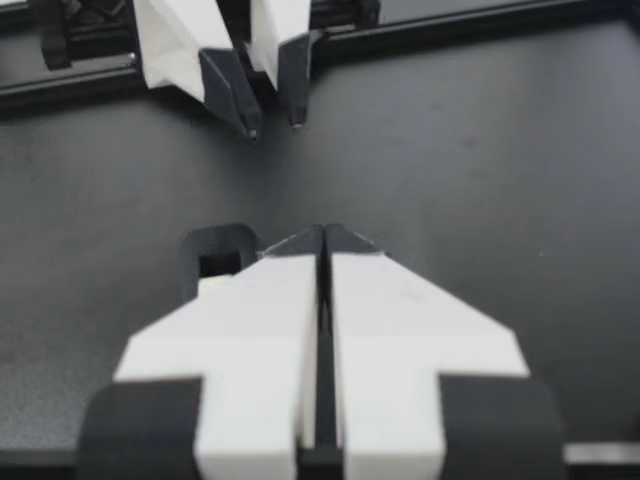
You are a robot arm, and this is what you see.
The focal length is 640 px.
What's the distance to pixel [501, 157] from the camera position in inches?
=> 21.3 in
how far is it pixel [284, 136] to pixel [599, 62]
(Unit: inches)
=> 12.5 in
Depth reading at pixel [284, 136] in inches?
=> 22.9 in
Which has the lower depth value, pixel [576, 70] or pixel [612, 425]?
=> pixel [612, 425]
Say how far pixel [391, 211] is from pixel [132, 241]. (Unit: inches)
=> 8.2 in
